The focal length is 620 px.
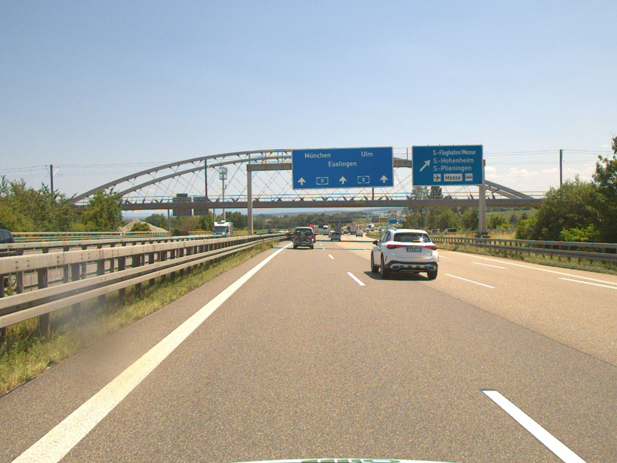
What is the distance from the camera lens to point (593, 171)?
34.3 m

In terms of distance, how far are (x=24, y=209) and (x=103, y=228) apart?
1755 centimetres

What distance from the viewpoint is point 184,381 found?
6527 millimetres

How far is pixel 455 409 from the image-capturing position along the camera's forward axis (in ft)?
18.3

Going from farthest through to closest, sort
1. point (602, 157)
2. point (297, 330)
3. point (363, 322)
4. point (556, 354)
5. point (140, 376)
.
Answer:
point (602, 157)
point (363, 322)
point (297, 330)
point (556, 354)
point (140, 376)

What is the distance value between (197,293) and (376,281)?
670 centimetres

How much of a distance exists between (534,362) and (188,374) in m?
4.25

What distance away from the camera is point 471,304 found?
45.9 ft

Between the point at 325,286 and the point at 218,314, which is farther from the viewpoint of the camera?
the point at 325,286

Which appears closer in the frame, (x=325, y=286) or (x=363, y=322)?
(x=363, y=322)

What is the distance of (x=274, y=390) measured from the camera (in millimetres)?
6142

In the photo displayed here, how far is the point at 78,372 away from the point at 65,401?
3.88 feet

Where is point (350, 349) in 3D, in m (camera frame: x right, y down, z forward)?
(0.56, 1.50, 8.33)

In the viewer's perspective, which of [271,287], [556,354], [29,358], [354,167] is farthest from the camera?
[354,167]

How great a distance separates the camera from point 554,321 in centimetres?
1135

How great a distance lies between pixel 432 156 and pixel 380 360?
50.9 meters

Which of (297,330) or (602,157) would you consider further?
(602,157)

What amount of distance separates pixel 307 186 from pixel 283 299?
42758 mm

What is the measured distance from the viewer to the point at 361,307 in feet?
42.4

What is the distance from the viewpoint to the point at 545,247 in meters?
36.3

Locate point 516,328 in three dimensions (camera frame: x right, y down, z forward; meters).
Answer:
(3.52, 1.55, 10.47)

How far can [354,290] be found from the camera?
1689cm

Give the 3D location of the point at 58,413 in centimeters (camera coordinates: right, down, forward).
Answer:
(-212, 147, 532)
